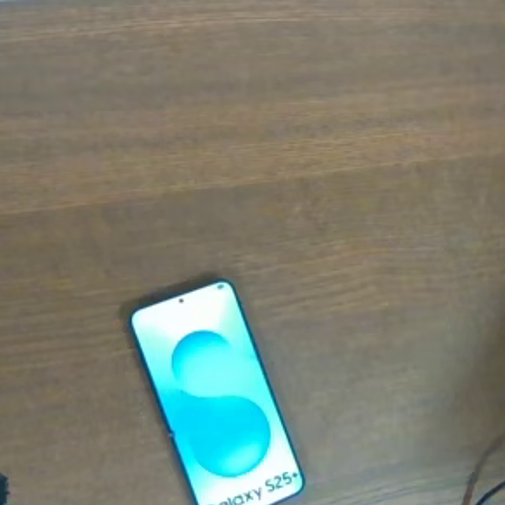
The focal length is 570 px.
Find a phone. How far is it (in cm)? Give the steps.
Position in the image: (202, 361)
Edges: (165, 422), (269, 384)
Size in pixels = sqrt((269 - 165)^2 + (422 - 384)^2) = 111 px
Real size: about 7.5 cm
Depth = focal length * real size / size in pixels = 570 * 7.5 / 111 = 38.5 cm
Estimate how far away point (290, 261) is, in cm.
41.5
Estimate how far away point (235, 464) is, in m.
0.383
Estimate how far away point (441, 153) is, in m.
0.451
